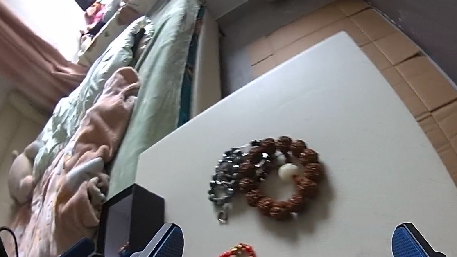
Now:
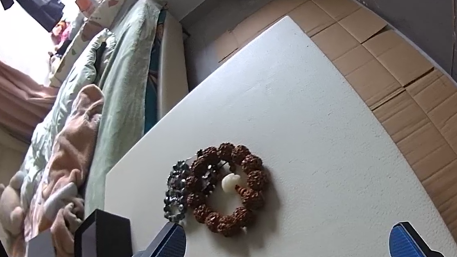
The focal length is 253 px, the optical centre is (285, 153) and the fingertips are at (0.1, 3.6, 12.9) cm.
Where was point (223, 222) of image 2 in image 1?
[277, 206]
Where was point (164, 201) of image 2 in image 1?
[210, 185]
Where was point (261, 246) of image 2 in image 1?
[311, 231]
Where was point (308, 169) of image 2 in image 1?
[361, 167]
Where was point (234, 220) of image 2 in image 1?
[289, 205]
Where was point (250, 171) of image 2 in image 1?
[309, 163]
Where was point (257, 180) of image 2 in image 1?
[316, 171]
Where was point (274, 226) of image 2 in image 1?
[326, 214]
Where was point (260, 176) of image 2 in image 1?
[318, 168]
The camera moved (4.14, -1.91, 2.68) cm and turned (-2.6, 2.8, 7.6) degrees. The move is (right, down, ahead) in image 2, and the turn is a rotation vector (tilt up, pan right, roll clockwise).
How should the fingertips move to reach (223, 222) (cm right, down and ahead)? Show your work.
Match in image 1: (277, 206)
Lens distortion: too large to triangulate
Depth by eye: about 21.0 cm
Right of the camera: about -5.4 cm
Down from the camera: about 5.9 cm
From the fingertips = (right, down, depth) - fingertips = (-5.4, 5.9, 21.0) - (0.1, 3.6, 12.9) = (-5.5, 2.3, 8.1) cm
Between the fingers? no
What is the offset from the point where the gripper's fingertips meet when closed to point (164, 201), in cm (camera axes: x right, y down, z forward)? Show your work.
Match in image 1: (210, 185)
Lens distortion: too large to triangulate
Depth by eye: about 27.3 cm
Right of the camera: about -14.4 cm
Down from the camera: about 5.8 cm
From the fingertips = (right, down, depth) - fingertips = (-14.4, 5.8, 27.3) - (0.1, 3.6, 12.9) = (-14.5, 2.2, 14.4) cm
Between the fingers? no
